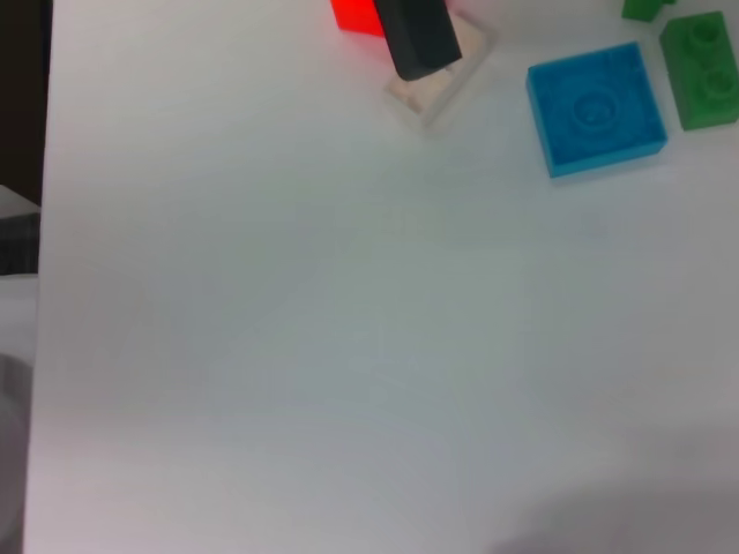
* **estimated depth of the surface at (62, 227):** 0.226 m.
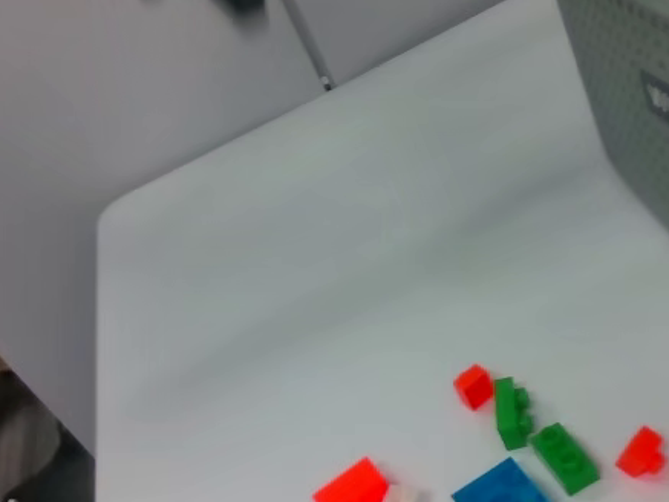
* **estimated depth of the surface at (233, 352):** 0.567 m.
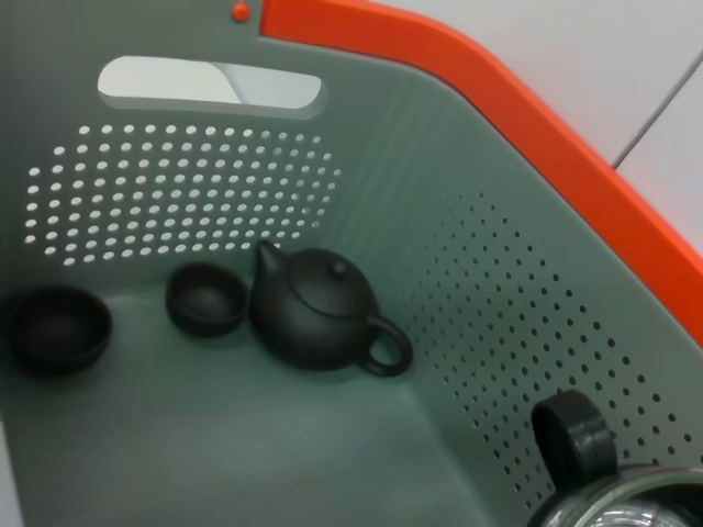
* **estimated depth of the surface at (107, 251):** 0.374 m.
